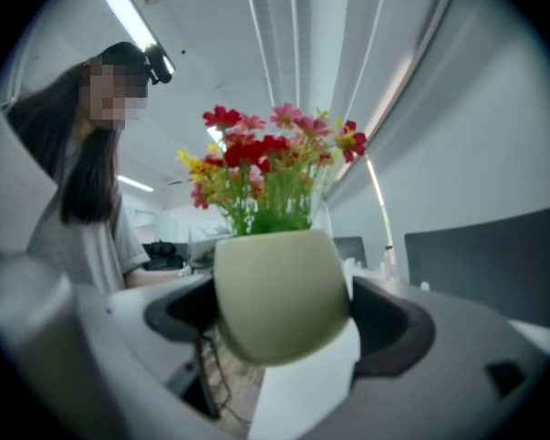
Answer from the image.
The distance from the camera to the spot at pixel (379, 253) is 1.08 metres.
Measured from the camera, the closer of the pot near (281, 298) and the spot at pixel (179, 115) is the pot near (281, 298).
The spot at pixel (160, 268) appears at a camera distance of 1.38 metres.
